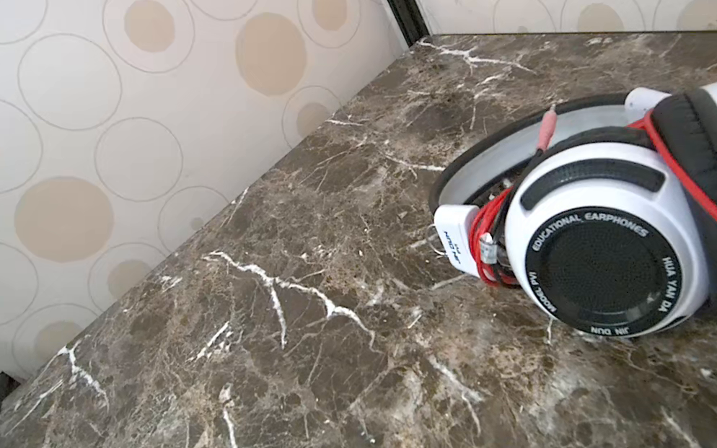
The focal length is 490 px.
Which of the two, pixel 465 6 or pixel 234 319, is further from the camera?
pixel 465 6

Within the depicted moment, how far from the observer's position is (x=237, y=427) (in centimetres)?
35.6

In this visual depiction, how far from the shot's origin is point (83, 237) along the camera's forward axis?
646 millimetres

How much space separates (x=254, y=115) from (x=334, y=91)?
132 millimetres

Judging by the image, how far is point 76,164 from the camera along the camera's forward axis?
62.0 centimetres

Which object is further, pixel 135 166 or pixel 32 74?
pixel 135 166

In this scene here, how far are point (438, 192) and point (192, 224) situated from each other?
45.3 centimetres

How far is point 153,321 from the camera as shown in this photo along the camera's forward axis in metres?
0.534

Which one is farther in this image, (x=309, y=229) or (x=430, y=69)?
(x=430, y=69)

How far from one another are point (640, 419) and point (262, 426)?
0.237 m

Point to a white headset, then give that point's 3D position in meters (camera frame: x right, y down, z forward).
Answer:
(591,207), at (0.102, -0.007, 0.207)

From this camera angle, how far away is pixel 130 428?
42.4 cm

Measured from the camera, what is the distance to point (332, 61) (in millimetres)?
741

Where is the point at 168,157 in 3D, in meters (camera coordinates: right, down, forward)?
(-0.254, -0.085, 0.668)

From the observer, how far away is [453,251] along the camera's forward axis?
30.8 centimetres

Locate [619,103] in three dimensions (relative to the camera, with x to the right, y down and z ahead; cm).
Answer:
(17.7, -7.7, 31.8)

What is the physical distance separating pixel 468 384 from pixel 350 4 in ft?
1.981

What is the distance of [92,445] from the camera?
0.436m
